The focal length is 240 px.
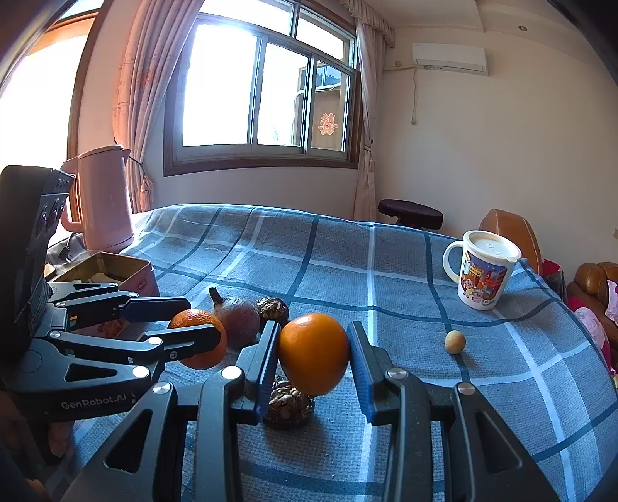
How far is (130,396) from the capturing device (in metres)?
0.064

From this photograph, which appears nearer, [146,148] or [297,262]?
[297,262]

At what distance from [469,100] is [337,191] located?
1.699 meters

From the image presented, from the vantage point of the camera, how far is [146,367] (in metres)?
0.086

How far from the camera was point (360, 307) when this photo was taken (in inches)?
11.20

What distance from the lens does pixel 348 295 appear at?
1.019 ft

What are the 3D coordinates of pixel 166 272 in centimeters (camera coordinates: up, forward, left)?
(-1.1, 32.6, 22.9)

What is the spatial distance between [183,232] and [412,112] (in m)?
2.502

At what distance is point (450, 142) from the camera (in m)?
1.799

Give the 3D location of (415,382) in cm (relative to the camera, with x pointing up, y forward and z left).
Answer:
(-4.1, 7.0, -3.6)

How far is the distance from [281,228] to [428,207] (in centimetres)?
200.3

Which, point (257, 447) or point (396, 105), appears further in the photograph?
point (396, 105)

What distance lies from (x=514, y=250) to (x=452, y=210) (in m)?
2.140

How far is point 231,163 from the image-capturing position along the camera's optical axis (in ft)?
4.207

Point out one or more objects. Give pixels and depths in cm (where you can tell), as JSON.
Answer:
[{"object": "small yellow fruit", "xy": [455, 342], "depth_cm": 21.1}, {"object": "pink kettle", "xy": [102, 197]}, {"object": "dark husked fruit", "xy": [288, 402], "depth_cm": 13.7}, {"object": "printed mug", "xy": [483, 270], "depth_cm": 26.3}]

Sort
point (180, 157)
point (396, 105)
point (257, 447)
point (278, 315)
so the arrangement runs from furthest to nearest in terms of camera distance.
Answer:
point (396, 105), point (180, 157), point (278, 315), point (257, 447)

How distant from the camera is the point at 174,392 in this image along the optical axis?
2.51 inches

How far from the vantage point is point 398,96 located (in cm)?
193.3
